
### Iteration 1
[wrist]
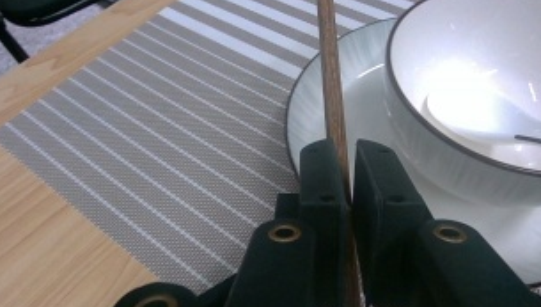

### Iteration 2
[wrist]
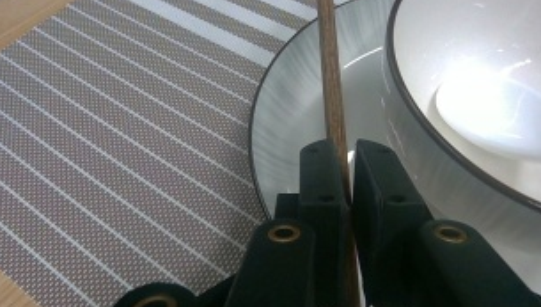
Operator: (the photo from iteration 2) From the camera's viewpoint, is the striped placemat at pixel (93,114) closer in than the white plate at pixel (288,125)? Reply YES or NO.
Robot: NO
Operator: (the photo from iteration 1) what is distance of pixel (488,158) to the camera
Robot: 13.1 cm
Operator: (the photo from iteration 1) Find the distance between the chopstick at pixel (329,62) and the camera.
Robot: 12.7 cm
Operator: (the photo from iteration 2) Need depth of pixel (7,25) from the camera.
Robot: 25.8 cm
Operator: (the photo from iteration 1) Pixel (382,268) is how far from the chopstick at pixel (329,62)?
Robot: 7.3 cm
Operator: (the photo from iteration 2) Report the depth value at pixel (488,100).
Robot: 14.7 cm
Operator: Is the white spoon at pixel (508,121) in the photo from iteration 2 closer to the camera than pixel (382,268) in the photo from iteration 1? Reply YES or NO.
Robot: NO
